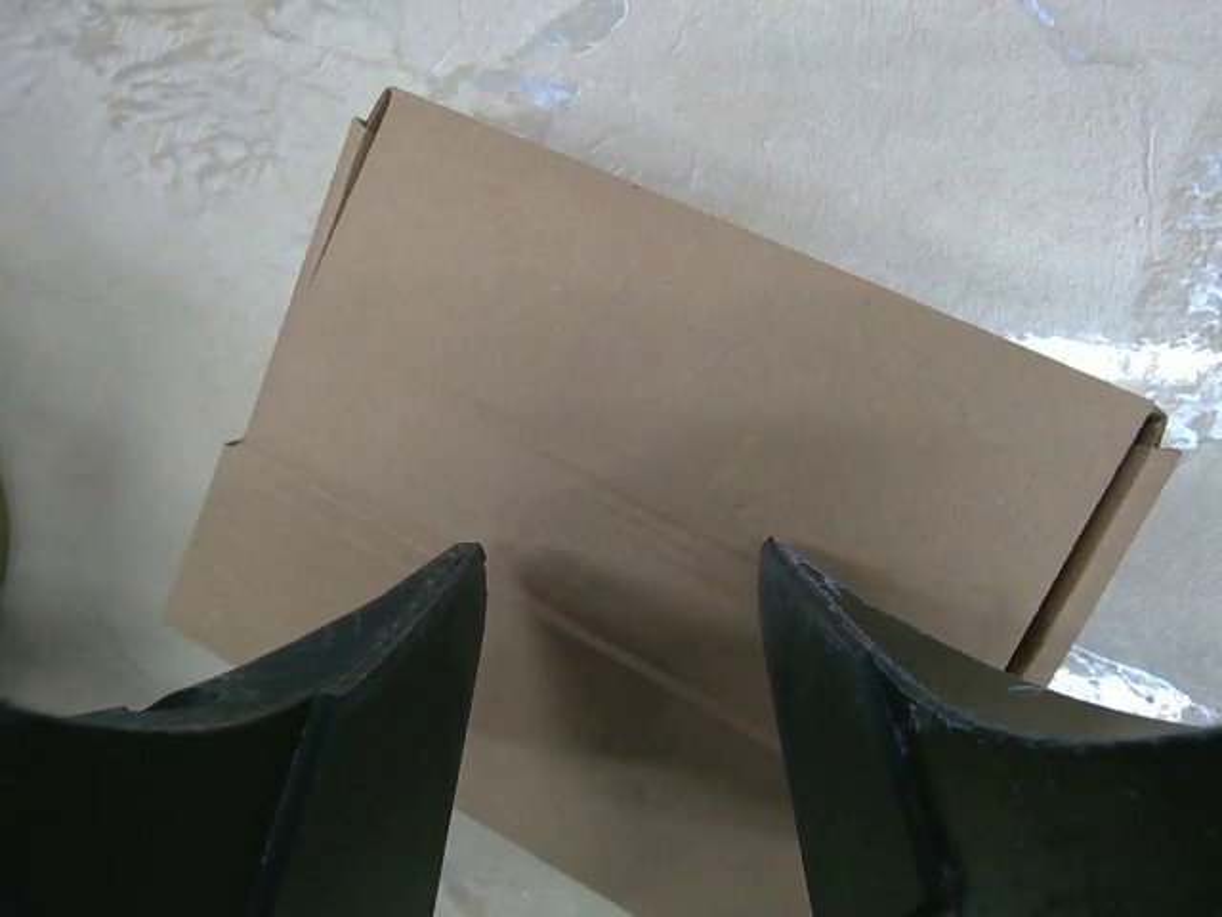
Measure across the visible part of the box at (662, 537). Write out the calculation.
Actual span ≈ 13.8 cm
Edge pixels: (531, 851), (782, 250)
Apparent span = sqrt((782 - 531)^2 + (851 - 250)^2) = 651 px
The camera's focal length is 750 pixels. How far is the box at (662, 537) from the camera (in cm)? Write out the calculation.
Depth = focal length * actual span / apparent span = 750 * 13.8 / 651 = 15.9 cm
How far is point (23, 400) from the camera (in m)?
0.272
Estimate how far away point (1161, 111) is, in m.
0.174
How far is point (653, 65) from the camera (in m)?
0.206
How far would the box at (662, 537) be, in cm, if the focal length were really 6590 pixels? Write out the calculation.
Depth = focal length * actual span / apparent span = 6590 * 13.8 / 651 = 139.7 cm
